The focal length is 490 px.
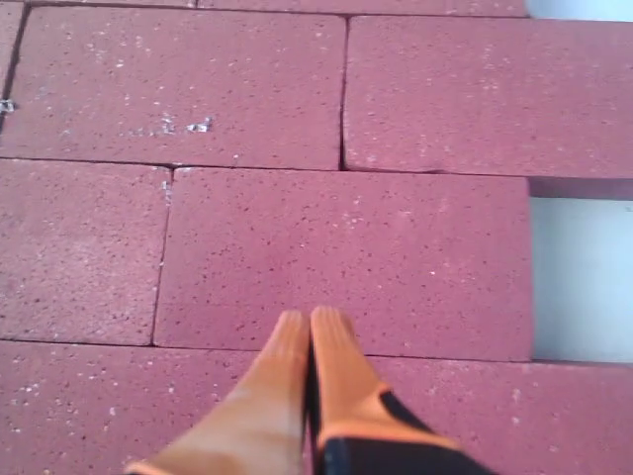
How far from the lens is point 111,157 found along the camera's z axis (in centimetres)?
34.5

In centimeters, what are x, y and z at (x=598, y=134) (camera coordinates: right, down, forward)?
(19.4, -5.8, 33.7)

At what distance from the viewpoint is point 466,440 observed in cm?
29.3

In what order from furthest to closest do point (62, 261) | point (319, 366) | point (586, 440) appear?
point (62, 261) → point (586, 440) → point (319, 366)

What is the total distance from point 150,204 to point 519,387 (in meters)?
0.265

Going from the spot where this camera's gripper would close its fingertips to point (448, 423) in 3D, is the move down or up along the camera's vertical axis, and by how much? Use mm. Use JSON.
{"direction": "down", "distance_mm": 91}

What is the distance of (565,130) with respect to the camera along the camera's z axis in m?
0.338

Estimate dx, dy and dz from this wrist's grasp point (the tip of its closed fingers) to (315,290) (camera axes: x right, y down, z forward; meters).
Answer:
(0.001, 0.015, 0.198)

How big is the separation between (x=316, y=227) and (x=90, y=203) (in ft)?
0.514

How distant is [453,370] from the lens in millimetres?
303

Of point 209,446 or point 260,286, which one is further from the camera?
point 260,286

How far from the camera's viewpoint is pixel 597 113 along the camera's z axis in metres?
0.340

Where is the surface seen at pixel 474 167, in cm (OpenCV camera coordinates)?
(10.9, -3.5, 33.4)

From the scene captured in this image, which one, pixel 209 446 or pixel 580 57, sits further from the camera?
pixel 580 57

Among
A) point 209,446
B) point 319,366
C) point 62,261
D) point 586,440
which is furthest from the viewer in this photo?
point 62,261

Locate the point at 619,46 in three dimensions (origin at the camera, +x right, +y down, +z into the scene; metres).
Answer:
(0.217, -0.123, 0.351)

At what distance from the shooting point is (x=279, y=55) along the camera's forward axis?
35.9 centimetres

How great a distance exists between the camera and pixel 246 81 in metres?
0.356

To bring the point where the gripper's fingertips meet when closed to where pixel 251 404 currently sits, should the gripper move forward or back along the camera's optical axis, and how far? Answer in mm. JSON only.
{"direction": "back", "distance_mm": 44}

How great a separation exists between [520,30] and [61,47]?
0.337 m

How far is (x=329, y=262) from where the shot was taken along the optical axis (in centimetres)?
32.2

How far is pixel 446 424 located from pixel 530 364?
6.4 centimetres

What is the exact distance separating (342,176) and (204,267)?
112 millimetres

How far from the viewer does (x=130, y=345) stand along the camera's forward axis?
1.031 feet

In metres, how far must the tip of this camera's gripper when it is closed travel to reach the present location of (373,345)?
0.199

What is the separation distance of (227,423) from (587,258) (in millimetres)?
368

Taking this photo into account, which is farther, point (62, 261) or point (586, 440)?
point (62, 261)
